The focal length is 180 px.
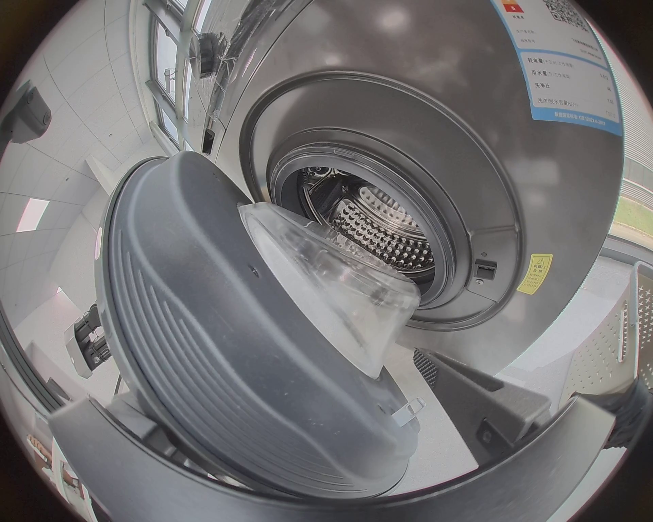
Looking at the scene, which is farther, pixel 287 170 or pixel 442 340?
pixel 442 340

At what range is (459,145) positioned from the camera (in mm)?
78

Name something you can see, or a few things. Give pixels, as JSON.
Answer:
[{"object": "door", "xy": [224, 354]}]

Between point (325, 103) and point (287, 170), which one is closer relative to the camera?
point (325, 103)

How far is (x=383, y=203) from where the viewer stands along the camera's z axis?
540 mm

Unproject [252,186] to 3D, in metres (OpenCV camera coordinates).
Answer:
(-0.142, -0.143, 0.306)

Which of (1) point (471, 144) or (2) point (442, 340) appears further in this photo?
(2) point (442, 340)

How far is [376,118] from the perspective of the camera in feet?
0.322

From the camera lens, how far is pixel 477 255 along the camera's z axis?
0.132 m

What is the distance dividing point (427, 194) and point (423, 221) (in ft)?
0.086

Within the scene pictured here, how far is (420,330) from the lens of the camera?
12.88 inches

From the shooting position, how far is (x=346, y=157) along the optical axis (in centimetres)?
14.3

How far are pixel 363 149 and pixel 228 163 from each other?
0.908ft

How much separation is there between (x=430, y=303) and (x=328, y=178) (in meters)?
0.469

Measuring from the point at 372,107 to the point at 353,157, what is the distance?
5.0 cm

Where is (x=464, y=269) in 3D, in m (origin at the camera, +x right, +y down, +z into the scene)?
(0.142, 0.008, 0.155)

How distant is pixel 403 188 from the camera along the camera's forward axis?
13.5cm

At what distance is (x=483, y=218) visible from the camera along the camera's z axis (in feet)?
0.334
